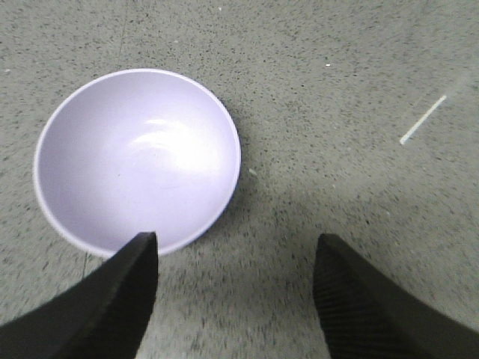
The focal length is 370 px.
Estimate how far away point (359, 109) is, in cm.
33.5
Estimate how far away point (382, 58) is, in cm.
35.7
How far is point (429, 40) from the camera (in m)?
0.369
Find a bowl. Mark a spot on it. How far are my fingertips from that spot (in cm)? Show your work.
Where the fingertips would meet: at (238, 260), depth: about 12.0 cm
Bowl: at (138, 152), depth: about 29.8 cm
Ahead = object depth - fingertip depth = 29.8 - 12.0 = 17.8 cm
Right of the fingertips: about -7.9 cm
Down from the fingertips: about -4.2 cm
Distance = sqrt(ahead^2 + right^2 + down^2) = sqrt(17.8^2 + (-7.9)^2 + (-4.2)^2) = 19.9 cm
